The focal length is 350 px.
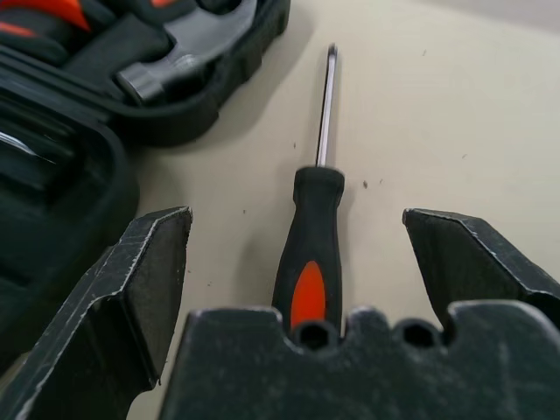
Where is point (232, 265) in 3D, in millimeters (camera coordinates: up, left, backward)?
(-22, 16, -131)

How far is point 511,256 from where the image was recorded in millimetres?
66

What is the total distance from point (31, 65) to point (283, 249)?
136 mm

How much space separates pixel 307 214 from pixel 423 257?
0.048 metres

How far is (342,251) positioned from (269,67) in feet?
0.356

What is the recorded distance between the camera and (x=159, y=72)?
157mm

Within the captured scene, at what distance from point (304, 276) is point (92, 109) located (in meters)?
0.106

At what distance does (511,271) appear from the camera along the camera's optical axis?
63mm

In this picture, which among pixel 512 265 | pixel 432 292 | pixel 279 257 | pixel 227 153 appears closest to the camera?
pixel 512 265

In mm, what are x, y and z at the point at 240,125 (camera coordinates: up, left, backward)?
(39, 17, -166)

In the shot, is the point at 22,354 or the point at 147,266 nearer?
the point at 147,266

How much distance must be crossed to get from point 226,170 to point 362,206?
0.061m

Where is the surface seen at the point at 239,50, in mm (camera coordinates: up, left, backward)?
(76, 17, -167)

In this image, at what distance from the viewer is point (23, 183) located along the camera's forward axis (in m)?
0.135

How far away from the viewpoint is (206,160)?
155 millimetres

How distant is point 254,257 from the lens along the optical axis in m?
0.133

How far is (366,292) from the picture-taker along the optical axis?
0.414 ft

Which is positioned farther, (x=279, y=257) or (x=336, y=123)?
(x=336, y=123)

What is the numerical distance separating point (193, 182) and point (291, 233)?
5.0cm

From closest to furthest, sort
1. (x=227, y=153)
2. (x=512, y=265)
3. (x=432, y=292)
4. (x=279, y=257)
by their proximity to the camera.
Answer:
(x=512, y=265) < (x=432, y=292) < (x=279, y=257) < (x=227, y=153)

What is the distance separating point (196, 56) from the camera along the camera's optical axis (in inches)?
6.34

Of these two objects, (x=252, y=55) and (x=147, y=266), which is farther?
(x=252, y=55)

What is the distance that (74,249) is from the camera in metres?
0.113
